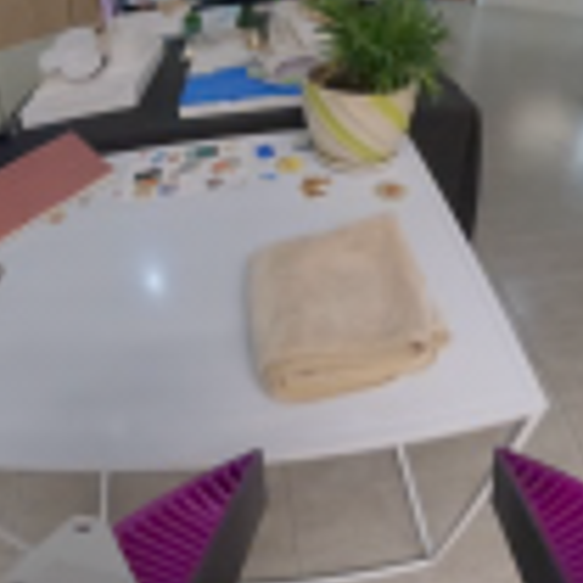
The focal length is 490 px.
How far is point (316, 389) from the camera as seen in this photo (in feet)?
1.567

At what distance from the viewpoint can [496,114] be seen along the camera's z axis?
266.8 centimetres

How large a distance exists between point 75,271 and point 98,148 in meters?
0.455

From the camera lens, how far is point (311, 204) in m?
0.713

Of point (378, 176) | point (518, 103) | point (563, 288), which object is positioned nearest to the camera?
point (378, 176)

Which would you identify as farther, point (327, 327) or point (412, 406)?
point (327, 327)

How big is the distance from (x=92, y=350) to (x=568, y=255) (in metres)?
1.818

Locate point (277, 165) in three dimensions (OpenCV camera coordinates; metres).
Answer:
(-0.027, -0.207, 0.795)

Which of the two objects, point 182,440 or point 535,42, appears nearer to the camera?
point 182,440

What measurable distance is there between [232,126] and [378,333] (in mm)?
650

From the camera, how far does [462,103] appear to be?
98.3 cm

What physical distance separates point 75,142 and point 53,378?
0.566 meters

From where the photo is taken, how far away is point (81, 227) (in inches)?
28.05

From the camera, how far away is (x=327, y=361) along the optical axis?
48.0 centimetres

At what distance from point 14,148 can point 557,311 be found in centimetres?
175.4

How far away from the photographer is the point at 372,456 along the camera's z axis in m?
1.256

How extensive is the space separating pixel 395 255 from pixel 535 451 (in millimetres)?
963

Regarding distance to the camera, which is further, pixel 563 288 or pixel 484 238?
pixel 484 238

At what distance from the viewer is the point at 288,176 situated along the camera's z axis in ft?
2.522

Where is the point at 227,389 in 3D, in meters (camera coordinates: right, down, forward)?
(-0.069, 0.101, 0.500)

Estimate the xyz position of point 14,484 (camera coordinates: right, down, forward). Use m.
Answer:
(-0.878, 0.582, 1.223)

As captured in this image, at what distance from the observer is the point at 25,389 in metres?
0.506

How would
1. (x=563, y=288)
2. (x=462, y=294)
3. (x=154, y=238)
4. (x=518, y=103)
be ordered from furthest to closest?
(x=518, y=103) > (x=563, y=288) > (x=154, y=238) > (x=462, y=294)
